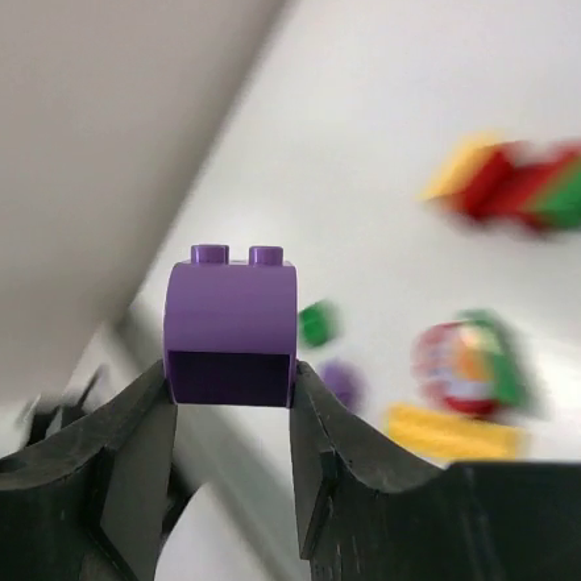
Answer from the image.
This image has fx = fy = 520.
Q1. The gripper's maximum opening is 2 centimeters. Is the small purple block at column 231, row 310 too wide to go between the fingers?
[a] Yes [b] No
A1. [a] Yes

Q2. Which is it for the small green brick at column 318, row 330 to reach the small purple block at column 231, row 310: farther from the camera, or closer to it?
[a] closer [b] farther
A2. [a] closer

